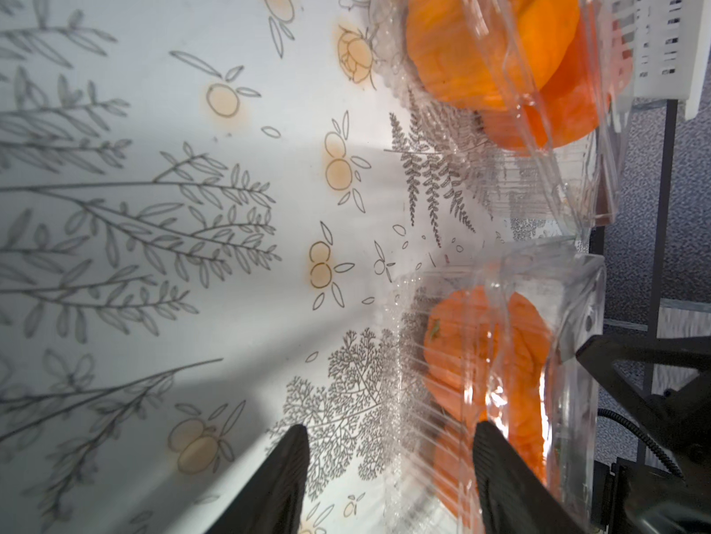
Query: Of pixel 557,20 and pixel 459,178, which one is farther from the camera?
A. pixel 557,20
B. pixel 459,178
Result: B
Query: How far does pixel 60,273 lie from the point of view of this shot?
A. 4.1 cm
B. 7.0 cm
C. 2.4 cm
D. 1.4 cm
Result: B
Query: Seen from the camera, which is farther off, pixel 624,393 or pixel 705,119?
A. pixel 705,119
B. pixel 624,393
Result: A
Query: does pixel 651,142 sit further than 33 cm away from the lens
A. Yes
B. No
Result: A
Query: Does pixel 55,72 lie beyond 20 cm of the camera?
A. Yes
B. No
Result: B
